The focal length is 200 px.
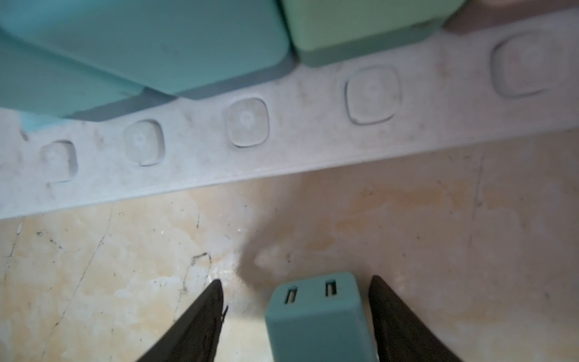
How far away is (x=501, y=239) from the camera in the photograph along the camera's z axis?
87 mm

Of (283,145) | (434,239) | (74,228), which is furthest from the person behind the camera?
(74,228)

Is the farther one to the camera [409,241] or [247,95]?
[409,241]

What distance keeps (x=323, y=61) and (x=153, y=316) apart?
6.04 inches

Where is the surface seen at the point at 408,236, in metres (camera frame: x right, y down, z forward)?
(0.053, 0.026, 0.093)

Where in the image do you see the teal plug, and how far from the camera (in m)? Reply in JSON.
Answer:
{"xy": [317, 323], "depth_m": 0.078}

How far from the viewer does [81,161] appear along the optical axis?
0.276 feet

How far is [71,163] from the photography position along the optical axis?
84mm

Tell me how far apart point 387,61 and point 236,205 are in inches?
3.42

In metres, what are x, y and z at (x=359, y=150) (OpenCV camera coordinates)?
(0.022, -0.008, 0.067)

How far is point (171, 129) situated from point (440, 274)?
0.13 metres

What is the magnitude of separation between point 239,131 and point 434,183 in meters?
0.09

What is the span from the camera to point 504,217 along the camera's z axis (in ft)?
0.28

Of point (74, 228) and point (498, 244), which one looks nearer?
point (498, 244)

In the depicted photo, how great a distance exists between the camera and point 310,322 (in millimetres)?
78

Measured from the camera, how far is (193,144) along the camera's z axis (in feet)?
0.25

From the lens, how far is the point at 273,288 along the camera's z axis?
10.5 cm

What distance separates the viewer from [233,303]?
0.11 m
